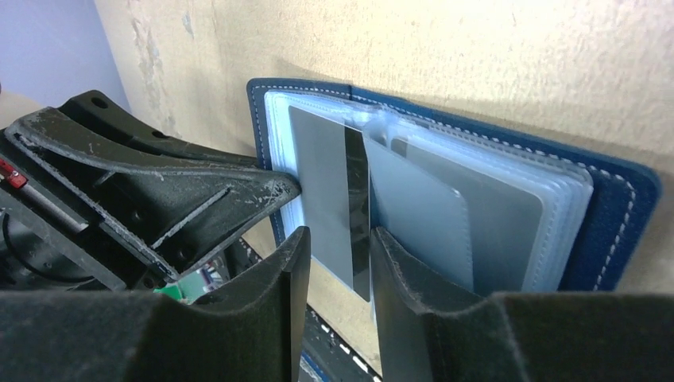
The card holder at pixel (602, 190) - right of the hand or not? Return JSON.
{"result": true}
